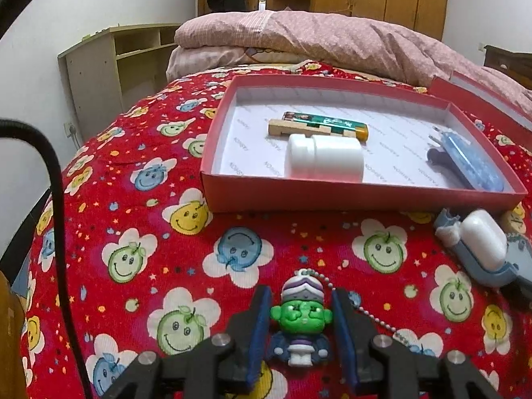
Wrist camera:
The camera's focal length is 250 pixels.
Does reaching the white bottle near <326, 155> with the camera take a longer move than reaching the green lighter?
Answer:
no
After turning this image 90 degrees to the right, is the red tray near <362, 198> in the top or bottom half?
Answer:
bottom
To push the red tray near <362, 198> off the nearer of the photo's left and right edges, which side of it do I poke, left or right?
Answer:
left
Suppose someone insists the green-faced toy keychain is not closer to the camera than the green lighter. Are they right or wrong?
Answer:
wrong
Does a band rising from the image's bottom edge touch the green-faced toy keychain before it touches the white bottle near <326, 155>?
Answer:
yes
